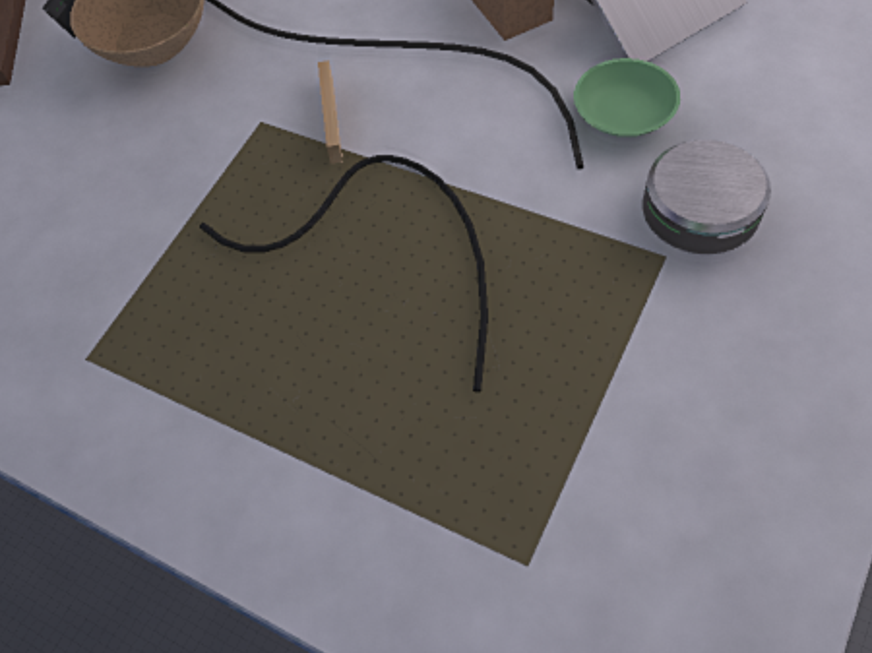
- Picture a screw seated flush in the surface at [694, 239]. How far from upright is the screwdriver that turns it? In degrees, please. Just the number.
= 89
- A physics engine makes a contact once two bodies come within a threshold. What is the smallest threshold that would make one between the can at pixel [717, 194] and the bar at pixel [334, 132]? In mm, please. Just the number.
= 239
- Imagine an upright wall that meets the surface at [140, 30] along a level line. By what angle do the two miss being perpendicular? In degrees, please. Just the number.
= 1
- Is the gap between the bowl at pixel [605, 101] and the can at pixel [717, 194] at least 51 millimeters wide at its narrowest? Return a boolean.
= False
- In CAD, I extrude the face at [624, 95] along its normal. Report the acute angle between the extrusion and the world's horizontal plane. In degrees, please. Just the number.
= 88
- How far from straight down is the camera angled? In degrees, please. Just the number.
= 31
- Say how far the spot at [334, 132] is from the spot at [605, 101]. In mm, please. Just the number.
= 222
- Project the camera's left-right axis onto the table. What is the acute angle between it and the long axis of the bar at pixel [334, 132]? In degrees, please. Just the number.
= 82
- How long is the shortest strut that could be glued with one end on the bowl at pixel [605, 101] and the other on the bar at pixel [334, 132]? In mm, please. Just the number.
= 191
